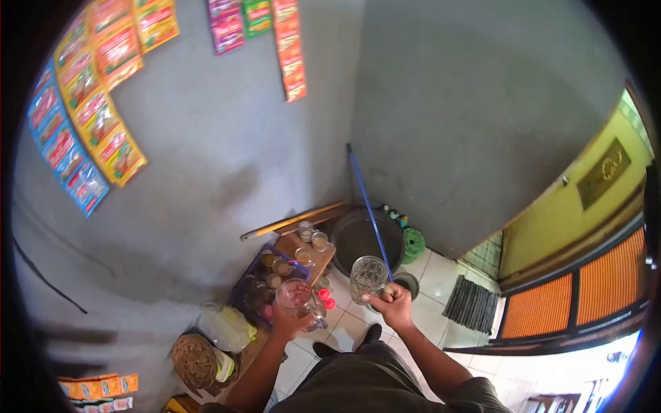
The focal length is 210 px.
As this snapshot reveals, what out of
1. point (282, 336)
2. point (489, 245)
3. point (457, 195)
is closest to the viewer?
point (282, 336)

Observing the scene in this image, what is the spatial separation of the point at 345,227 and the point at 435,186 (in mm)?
707

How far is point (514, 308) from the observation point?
119.6 cm

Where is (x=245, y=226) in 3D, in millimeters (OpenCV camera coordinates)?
(-357, 51, 781)

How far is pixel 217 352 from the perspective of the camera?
0.702 meters

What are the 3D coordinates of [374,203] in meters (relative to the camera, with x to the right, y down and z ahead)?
(0.289, -0.074, 1.590)

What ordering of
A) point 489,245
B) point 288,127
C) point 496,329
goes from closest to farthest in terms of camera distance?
point 288,127 < point 496,329 < point 489,245

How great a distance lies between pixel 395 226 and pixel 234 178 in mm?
1131

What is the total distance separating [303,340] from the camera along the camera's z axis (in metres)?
1.261

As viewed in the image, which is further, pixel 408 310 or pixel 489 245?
pixel 489 245

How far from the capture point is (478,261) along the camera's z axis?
5.445 ft

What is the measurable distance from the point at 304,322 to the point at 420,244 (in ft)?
4.482

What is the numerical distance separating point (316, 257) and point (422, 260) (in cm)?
100.2

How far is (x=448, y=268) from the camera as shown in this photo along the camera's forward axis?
5.233ft

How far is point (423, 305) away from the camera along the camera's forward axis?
4.784 feet

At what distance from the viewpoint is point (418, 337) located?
1.214ft

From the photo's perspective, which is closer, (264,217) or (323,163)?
(264,217)

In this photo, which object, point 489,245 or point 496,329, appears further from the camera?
point 489,245

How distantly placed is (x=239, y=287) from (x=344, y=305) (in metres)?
0.789

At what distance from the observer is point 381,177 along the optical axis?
139.2cm

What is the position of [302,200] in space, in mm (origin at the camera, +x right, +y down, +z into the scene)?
(-190, -68, 1169)

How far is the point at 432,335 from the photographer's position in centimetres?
133.1

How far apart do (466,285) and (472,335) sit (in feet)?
1.526
